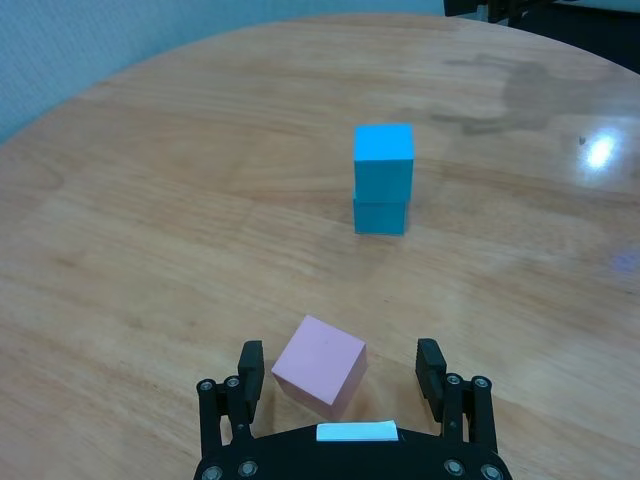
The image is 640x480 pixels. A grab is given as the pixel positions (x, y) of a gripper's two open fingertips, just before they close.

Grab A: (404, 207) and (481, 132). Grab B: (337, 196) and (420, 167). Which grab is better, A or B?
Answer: B

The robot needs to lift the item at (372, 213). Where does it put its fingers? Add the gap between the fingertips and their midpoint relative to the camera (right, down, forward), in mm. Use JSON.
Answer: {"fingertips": [[337, 183], [429, 183]], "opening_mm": 52, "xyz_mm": [39, -35, 226]}

